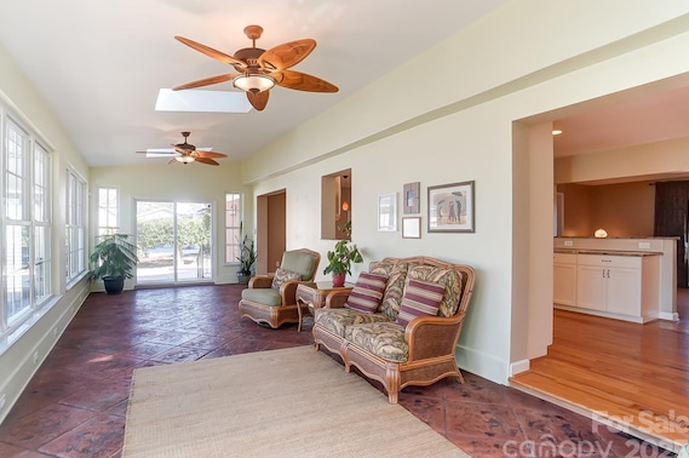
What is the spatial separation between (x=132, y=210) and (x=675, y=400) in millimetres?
9149

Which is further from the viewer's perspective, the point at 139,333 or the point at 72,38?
the point at 139,333

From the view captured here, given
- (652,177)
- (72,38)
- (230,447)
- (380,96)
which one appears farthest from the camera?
(652,177)

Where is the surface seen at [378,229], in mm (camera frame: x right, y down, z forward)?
(418, 6, 4904)

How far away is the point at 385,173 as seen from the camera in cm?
472

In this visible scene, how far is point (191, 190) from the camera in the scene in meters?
9.04

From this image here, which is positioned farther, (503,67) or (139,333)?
(139,333)

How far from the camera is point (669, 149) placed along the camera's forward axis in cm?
592

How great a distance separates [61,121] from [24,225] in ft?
6.43

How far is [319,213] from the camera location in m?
6.33

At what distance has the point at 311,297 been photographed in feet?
15.4

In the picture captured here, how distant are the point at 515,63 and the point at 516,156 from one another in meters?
0.74

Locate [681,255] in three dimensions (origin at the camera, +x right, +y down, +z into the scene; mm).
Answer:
(7544, 580, 9041)

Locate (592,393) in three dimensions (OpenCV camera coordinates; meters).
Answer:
(1.84, 1.22, 2.98)

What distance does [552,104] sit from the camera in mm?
2924

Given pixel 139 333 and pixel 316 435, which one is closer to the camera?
pixel 316 435

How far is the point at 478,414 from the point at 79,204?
24.5 feet

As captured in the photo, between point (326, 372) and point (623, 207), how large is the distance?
902 centimetres

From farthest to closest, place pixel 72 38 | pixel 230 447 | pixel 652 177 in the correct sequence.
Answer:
1. pixel 652 177
2. pixel 72 38
3. pixel 230 447

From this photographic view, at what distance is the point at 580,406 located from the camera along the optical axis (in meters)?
2.78

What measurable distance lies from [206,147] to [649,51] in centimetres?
655

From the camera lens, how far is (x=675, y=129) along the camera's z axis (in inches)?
204

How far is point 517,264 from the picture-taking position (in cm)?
331
